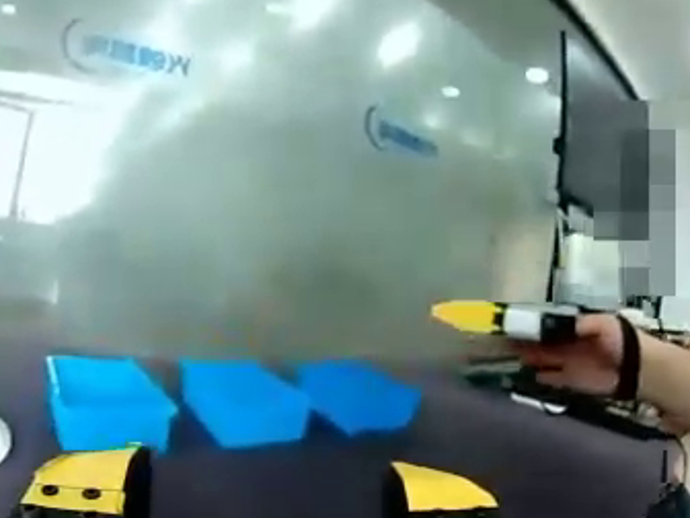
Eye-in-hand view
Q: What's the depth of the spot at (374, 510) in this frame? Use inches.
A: Around 14.0 inches
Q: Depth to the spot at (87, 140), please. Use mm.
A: Around 606 millimeters
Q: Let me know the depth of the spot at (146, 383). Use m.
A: Around 0.451 meters
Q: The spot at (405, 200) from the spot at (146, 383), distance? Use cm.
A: Around 75.4 centimeters
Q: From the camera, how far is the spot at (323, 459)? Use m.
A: Around 0.451 meters
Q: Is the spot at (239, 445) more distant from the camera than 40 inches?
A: Nope
